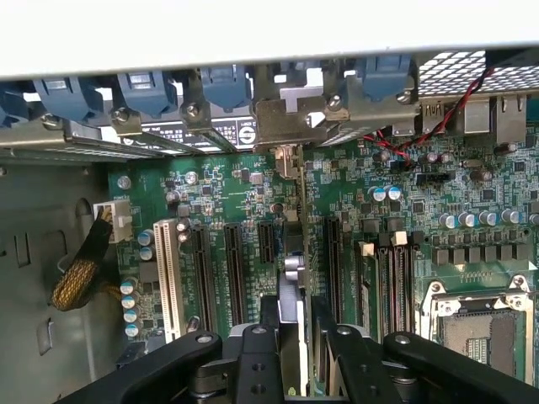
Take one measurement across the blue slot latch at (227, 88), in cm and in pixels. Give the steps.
Actual size ≈ 1.2 cm
Edge pixels: (203, 91), (250, 86)
Size in the image = sqrt((250 - 203)^2 + (91 - 86)^2) = 47 px
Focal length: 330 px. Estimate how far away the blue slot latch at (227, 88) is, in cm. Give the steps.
Distance = focal length * actual size / size in the image = 330 * 1.2 / 47 = 8.4 cm
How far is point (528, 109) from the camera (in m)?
0.199
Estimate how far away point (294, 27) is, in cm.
5.3
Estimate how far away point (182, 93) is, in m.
0.091
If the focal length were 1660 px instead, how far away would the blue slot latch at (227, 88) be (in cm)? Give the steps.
Distance = focal length * actual size / size in the image = 1660 * 1.2 / 47 = 42.4 cm
